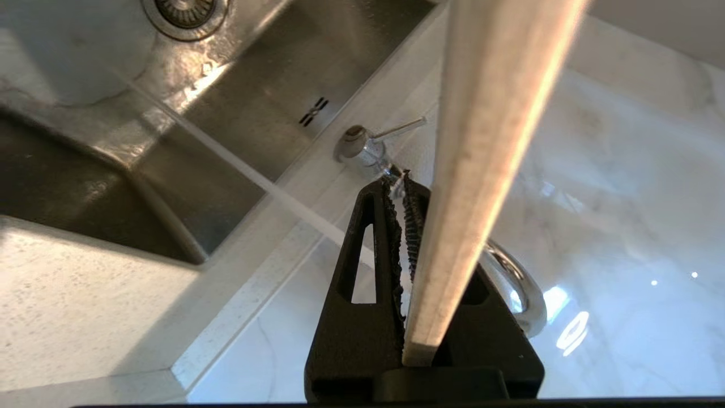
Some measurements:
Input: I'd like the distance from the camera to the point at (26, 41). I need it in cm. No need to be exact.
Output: I'd say 37 cm.
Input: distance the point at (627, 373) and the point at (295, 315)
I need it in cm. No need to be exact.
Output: My estimate is 42 cm.
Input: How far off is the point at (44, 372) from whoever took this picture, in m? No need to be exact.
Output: I'd say 0.34 m.
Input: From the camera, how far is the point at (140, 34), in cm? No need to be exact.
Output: It's about 44 cm away.
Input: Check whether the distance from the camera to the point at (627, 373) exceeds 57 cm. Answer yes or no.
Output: No.
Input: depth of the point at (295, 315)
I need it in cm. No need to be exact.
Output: The camera is 51 cm from the point at (295, 315).
